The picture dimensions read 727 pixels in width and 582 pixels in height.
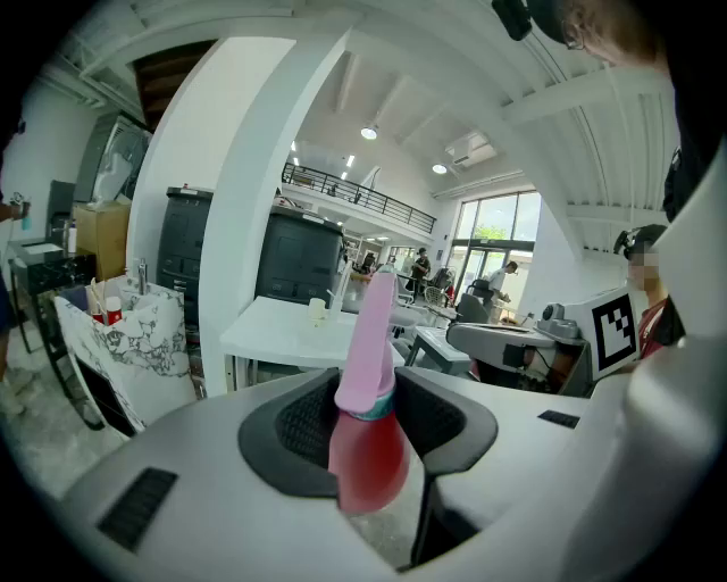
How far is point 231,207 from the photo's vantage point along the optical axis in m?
0.58

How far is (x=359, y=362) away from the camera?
0.286ft

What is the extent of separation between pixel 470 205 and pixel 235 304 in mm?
7681

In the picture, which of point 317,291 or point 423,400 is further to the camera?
point 317,291

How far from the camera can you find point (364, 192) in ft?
19.34

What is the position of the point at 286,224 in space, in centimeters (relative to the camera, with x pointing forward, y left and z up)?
(94.9, 46.8, 39.4)

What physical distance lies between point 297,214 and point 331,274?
0.46 meters

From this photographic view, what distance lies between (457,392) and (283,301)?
1.06 meters

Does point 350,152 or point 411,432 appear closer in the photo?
point 411,432

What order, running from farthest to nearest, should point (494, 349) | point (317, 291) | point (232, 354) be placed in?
1. point (317, 291)
2. point (232, 354)
3. point (494, 349)

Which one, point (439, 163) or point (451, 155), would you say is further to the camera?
point (439, 163)

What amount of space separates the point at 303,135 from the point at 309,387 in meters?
7.28

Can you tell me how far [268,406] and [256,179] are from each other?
848 mm

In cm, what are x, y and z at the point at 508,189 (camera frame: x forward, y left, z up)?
(382.7, -433.6, 303.0)

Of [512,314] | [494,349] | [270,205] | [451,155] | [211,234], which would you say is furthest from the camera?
[451,155]

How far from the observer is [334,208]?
5.67 metres

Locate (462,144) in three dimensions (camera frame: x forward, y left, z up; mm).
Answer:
(3843, -2976, 4383)

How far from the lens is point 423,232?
6.88 meters

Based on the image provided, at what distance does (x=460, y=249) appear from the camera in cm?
600.4

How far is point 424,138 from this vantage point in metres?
4.43

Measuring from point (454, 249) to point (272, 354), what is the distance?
282.80 inches

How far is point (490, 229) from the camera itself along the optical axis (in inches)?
193.06

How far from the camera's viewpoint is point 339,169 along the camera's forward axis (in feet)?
17.61
